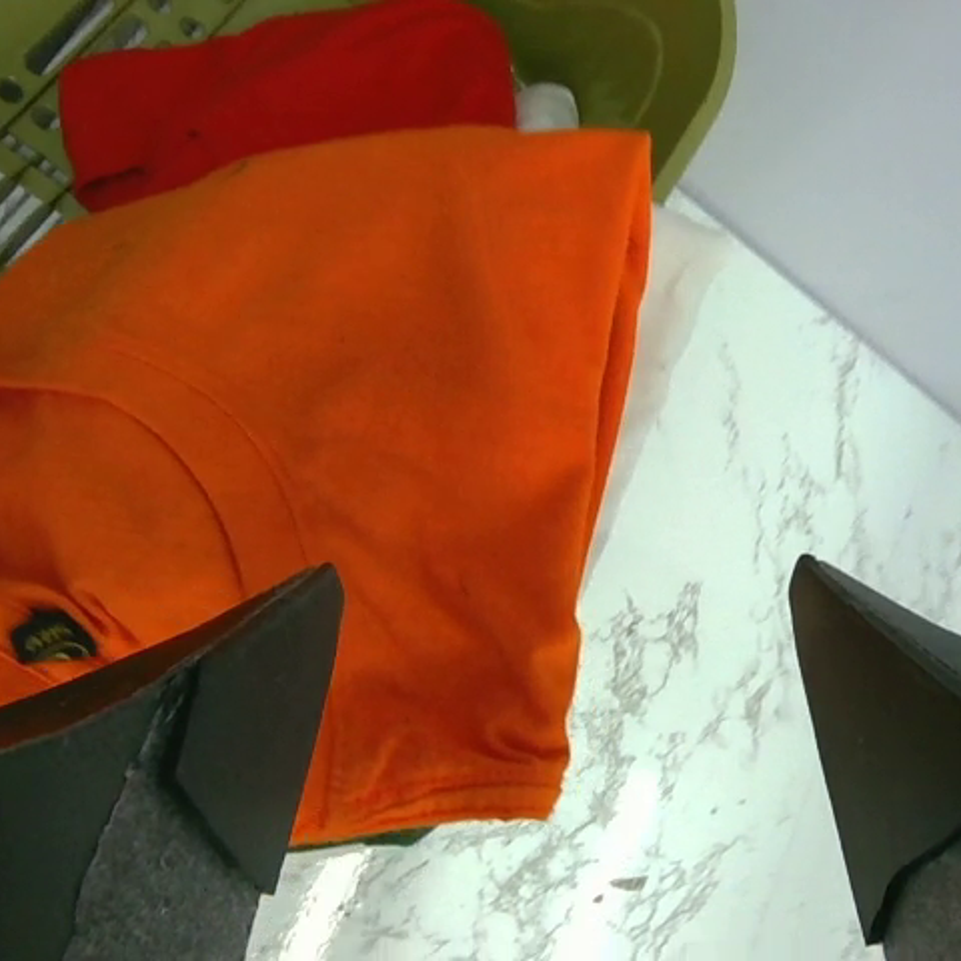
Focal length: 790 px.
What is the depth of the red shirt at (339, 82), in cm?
34.8
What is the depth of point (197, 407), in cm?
21.0
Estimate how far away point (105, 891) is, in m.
0.07
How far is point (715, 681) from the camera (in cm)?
50.9
